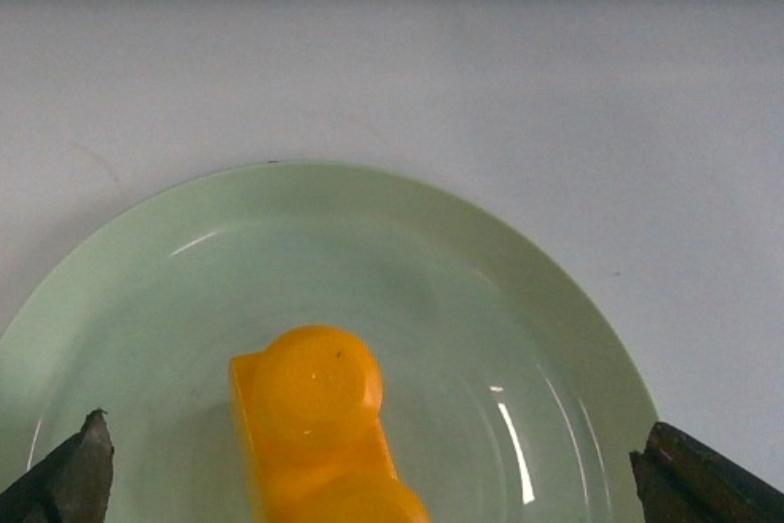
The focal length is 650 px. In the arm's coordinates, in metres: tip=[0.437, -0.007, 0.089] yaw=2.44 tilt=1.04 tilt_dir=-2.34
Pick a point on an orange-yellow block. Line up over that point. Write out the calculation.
Orange-yellow block: pixel (332, 482)
Going straight down, the gripper lands at: (350, 494)
Error right in the picture ≈ -0.003 m
Error up in the picture ≈ 0.004 m
Picture right, in the arm's axes = (cos(yaw), sin(yaw)) = (cos(2.44), sin(2.44)) = (-0.764, 0.645)
Picture up, in the arm's axes = (-sin(yaw), cos(yaw)) = (-0.645, -0.764)
Move = error right * picture right + error up * picture up = -0.003 * (-0.764, 0.645) + 0.004 * (-0.645, -0.764) = (0.000, -0.005) m
Target = tip + move = (0.437, -0.007) + (0.000, -0.005) = (0.437, -0.012) m
Distance to move = sqrt(0.000^2 + (-0.005)^2) = 0.005 m
Lined up already (within 0.02 m)? 0.005 < 0.02, so yes
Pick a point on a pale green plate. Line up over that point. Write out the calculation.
Pale green plate: pixel (109, 313)
Going straight down, the gripper lands at: (350, 494)
Error right in the picture ≈ -0.059 m
Error up in the picture ≈ 0.061 m
Picture right, in the arm's axes = (cos(yaw), sin(yaw)) = (cos(2.44), sin(2.44)) = (-0.764, 0.645)
Picture up, in the arm's axes = (-sin(yaw), cos(yaw)) = (-0.645, -0.764)
Move = error right * picture right + error up * picture up = -0.059 * (-0.764, 0.645) + 0.061 * (-0.645, -0.764) = (0.006, -0.085) m
Target = tip + move = (0.437, -0.007) + (0.006, -0.085) = (0.443, -0.092) m
Distance to move = sqrt(0.006^2 + (-0.085)^2) = 0.085 m
Lined up already (within 0.02 m)? 0.085 >= 0.02, so no
